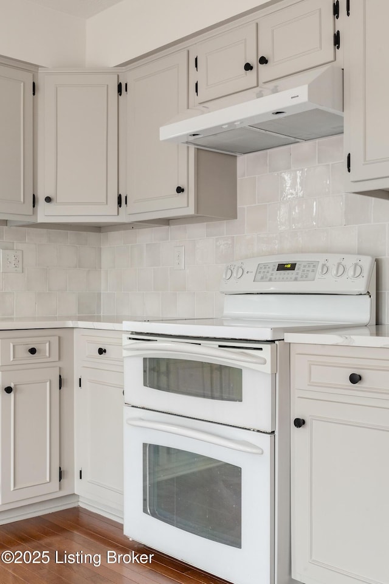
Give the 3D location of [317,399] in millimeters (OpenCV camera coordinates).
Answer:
(375, 327, 1860)

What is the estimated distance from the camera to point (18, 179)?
3.00 metres

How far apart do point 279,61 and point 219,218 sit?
0.81 m

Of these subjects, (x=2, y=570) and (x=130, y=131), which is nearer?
(x=2, y=570)

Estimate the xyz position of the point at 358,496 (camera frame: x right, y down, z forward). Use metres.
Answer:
(0.47, 0.58, 1.75)

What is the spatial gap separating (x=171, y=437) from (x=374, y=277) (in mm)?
943

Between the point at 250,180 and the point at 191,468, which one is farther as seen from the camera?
the point at 250,180

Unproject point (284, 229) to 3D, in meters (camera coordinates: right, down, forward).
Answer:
(0.39, -0.27, 2.64)

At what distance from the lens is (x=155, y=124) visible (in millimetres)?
2881

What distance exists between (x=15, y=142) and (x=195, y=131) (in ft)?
3.60

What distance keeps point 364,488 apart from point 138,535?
99 cm

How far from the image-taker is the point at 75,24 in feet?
11.0

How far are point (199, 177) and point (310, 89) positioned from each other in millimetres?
833

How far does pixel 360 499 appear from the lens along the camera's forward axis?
1741 mm

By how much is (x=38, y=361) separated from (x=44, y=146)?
42.6 inches

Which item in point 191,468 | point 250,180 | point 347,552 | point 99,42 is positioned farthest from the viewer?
point 99,42

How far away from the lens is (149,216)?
294 cm

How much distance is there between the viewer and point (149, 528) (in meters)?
2.29

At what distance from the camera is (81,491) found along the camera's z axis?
9.38 feet

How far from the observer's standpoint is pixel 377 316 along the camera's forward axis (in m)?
2.27

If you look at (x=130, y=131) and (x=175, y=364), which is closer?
(x=175, y=364)

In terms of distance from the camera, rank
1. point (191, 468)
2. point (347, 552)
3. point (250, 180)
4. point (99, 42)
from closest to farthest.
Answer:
point (347, 552) → point (191, 468) → point (250, 180) → point (99, 42)

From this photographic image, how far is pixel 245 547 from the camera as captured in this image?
6.31 feet
